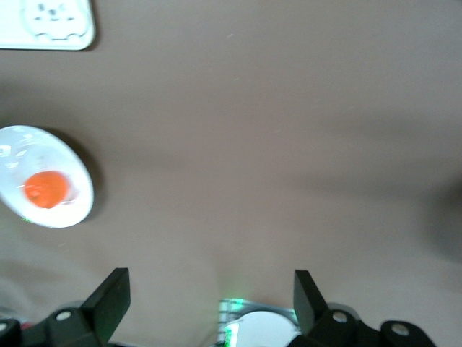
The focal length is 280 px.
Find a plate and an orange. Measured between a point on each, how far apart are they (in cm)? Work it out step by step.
Plate: pixel (31, 151), depth: about 55.6 cm
Orange: pixel (45, 188), depth: about 53.1 cm
Gap across the image: about 8.6 cm
Depth gap = 55.6 - 53.1 = 2.5 cm
Distance = sqrt(gap across the image^2 + depth gap^2) = sqrt(8.6^2 + 2.5^2) = 9.0 cm
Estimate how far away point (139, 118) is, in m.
0.492
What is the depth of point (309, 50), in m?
0.404
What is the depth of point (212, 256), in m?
0.598
